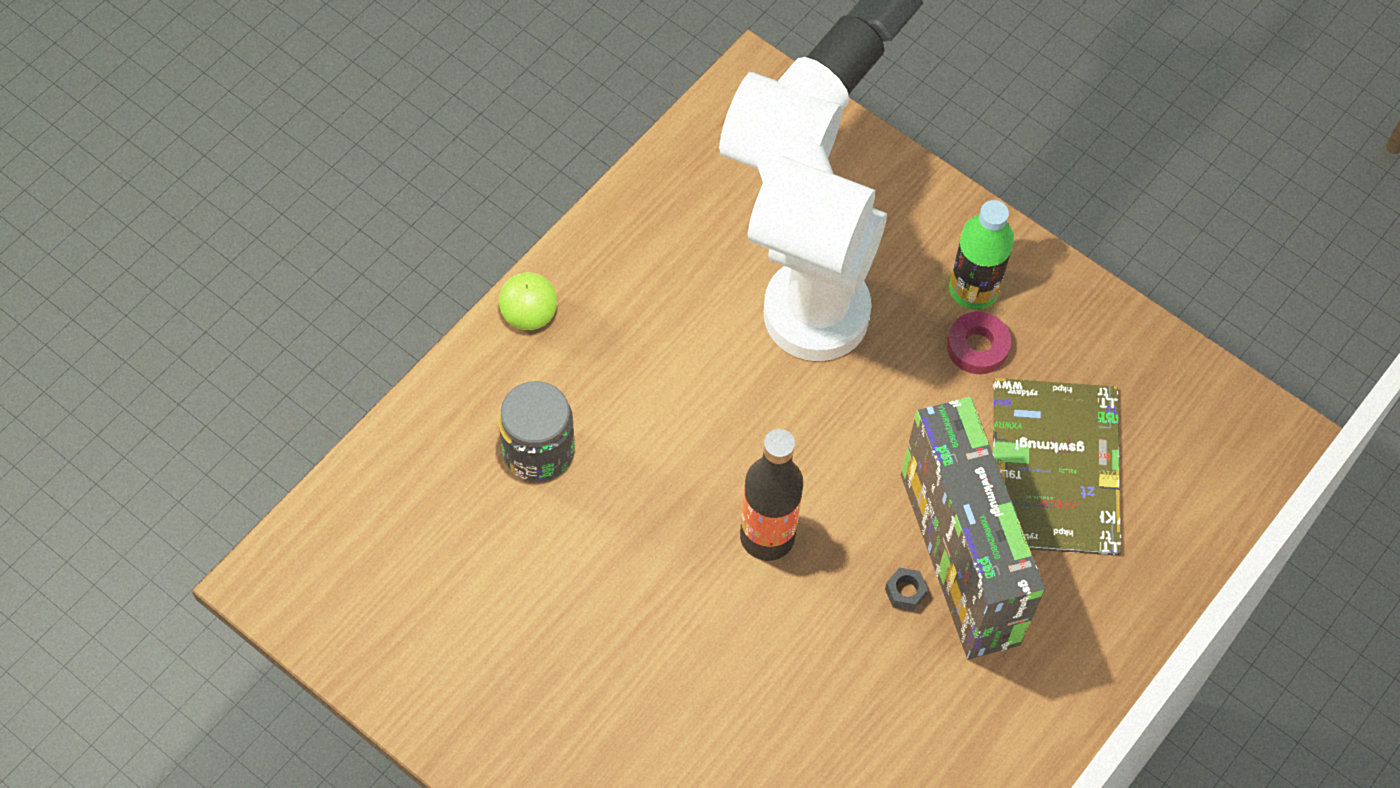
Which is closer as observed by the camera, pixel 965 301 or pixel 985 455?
pixel 985 455

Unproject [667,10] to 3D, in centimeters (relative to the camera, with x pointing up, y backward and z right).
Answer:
(66.3, -381.5, -5.6)

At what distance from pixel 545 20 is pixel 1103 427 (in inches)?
66.16

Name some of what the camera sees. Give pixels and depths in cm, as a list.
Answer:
- box (970,528): 221.3 cm
- bottle (772,499): 223.3 cm

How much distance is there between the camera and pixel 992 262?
7.932ft

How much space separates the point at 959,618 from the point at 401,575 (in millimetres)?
592

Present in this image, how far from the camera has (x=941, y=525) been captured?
7.505ft

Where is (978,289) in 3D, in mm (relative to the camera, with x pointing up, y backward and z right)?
(117, -2470, 312)

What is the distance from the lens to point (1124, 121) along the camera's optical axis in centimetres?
373.4

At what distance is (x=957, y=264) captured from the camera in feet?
8.081

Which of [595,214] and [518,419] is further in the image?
[595,214]

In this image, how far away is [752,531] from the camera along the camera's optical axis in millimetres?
2312

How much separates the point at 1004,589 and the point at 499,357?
64.2 cm

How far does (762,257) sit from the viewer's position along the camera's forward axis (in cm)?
253.6

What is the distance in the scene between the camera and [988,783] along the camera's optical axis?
2260 mm

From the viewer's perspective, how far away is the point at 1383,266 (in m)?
3.617

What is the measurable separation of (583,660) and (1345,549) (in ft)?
5.082

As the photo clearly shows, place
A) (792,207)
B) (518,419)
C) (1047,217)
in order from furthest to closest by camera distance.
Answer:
(1047,217)
(518,419)
(792,207)
